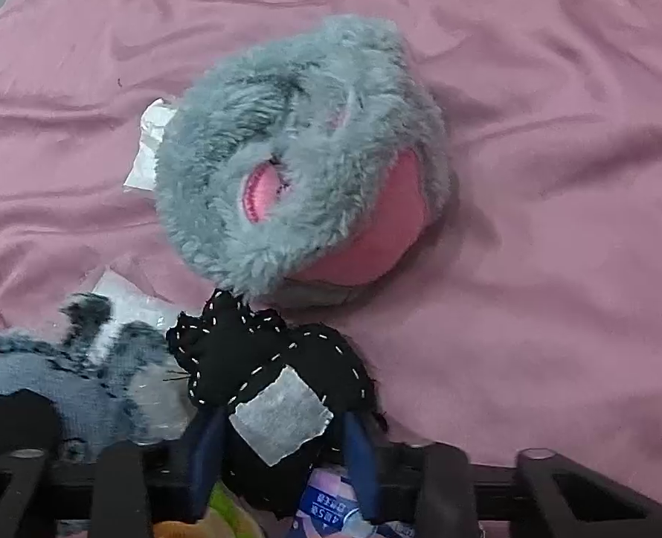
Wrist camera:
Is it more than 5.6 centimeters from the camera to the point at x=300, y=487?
Yes.
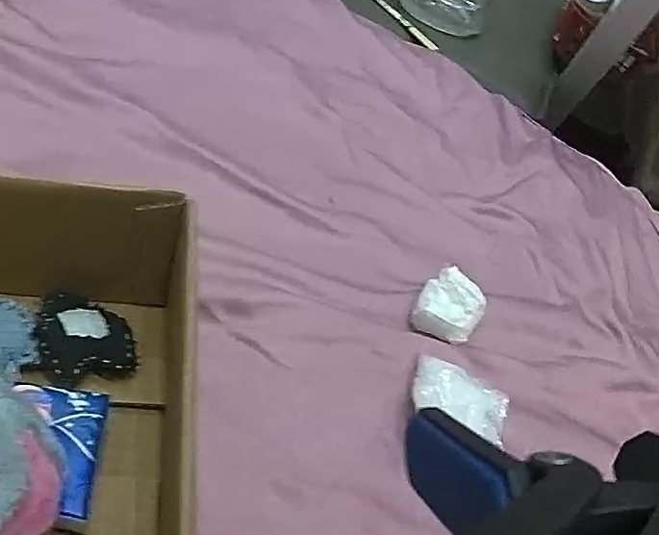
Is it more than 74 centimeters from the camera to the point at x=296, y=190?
No.
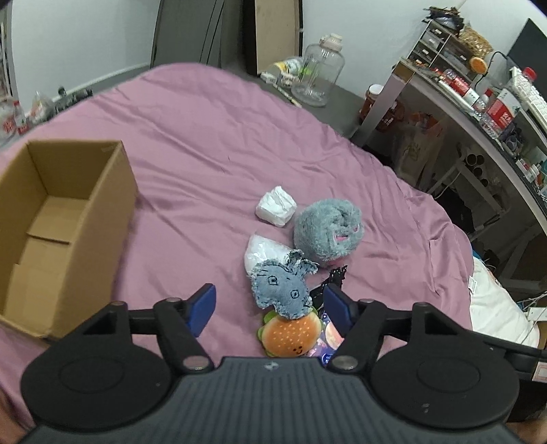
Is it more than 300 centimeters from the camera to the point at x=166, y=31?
No.
